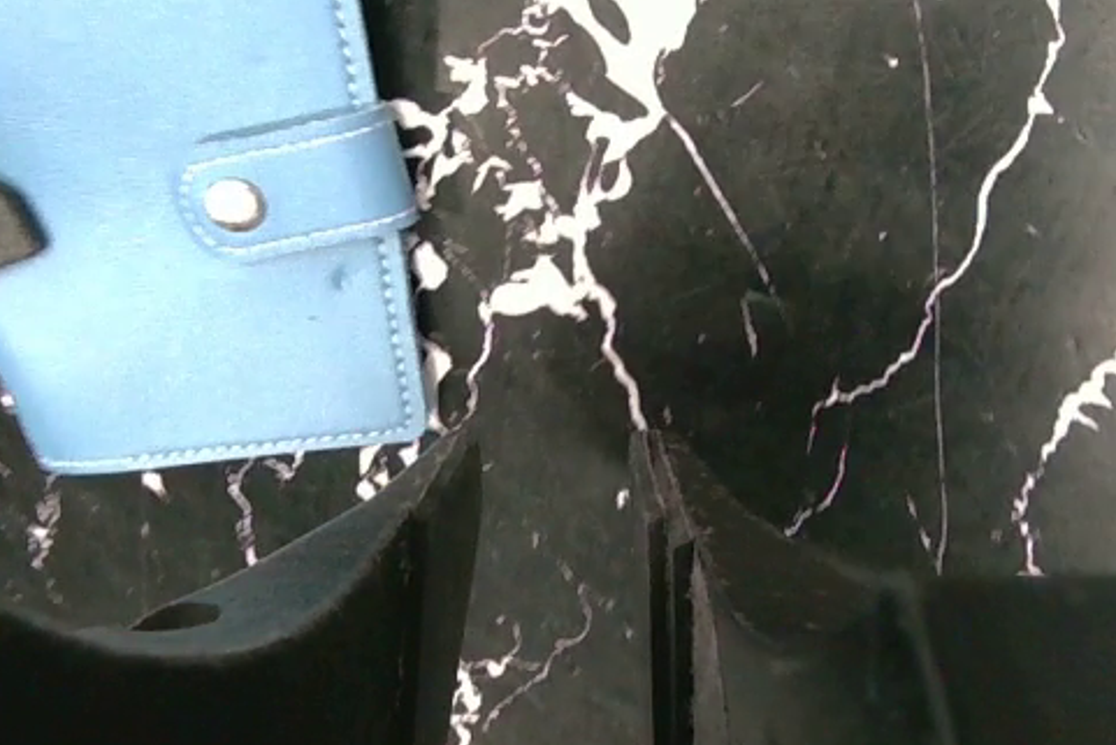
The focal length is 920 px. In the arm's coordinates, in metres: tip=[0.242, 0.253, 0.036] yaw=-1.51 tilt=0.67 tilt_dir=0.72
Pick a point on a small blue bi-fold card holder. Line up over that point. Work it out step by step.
Small blue bi-fold card holder: at (133, 45)
Where the gripper would land: (609, 394)
Error right in the picture ~ -0.064 m
Error up in the picture ~ 0.061 m
Picture right, in the arm's axes = (cos(yaw), sin(yaw)) = (cos(-1.51), sin(-1.51)) = (0.061, -0.998)
Picture up, in the arm's axes = (-sin(yaw), cos(yaw)) = (0.998, 0.061)
Move = error right * picture right + error up * picture up = -0.064 * (0.061, -0.998) + 0.061 * (0.998, 0.061) = (0.057, 0.068) m
New position = tip + move = (0.242, 0.253) + (0.057, 0.068) = (0.299, 0.321) m
Length of the move = sqrt(0.057**2 + 0.068**2) = 0.089 m
Lined up before moving (within 0.02 m)? 0.089 >= 0.02, so no
